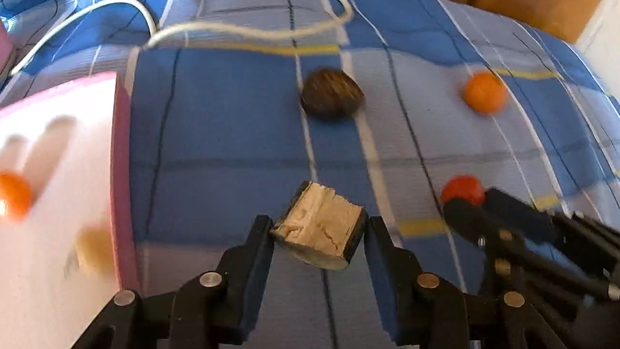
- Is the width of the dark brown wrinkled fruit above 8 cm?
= No.
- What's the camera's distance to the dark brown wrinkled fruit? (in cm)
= 19.0
